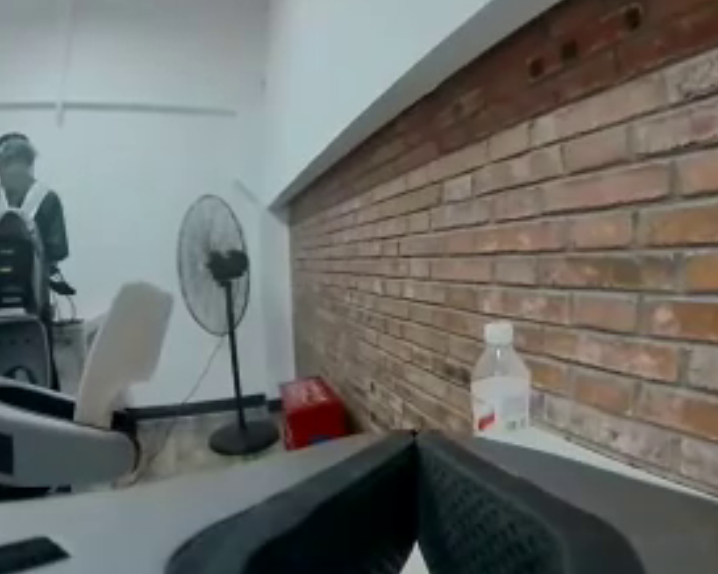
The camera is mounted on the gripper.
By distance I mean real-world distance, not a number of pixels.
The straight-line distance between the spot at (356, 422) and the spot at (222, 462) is 1.0 m.
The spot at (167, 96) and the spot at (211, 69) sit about 0.4 m from each other.
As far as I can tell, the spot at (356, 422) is 1.6 m from the camera.
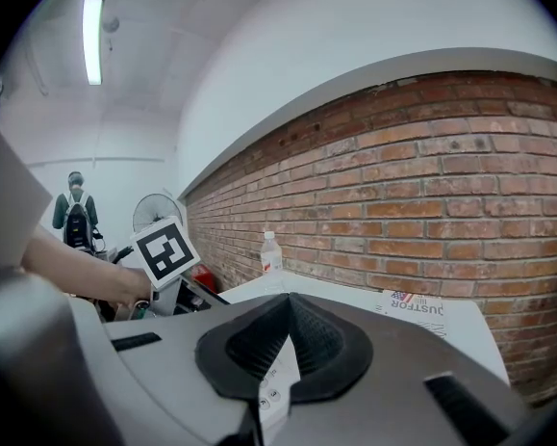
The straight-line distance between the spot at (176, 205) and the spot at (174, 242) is 2.7 m.
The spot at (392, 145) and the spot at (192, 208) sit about 2.2 m from each other.
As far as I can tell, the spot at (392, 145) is 0.3 m from the camera.
